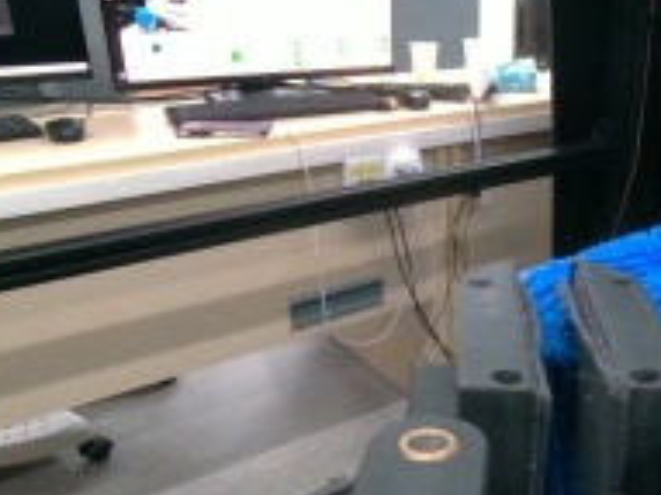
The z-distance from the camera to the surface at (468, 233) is 164 centimetres.
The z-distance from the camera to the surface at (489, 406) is 8 centimetres.
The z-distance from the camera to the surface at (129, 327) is 138 centimetres.
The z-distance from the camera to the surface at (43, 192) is 120 centimetres.
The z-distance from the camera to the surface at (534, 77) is 176 centimetres.
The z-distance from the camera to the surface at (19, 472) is 176 centimetres.
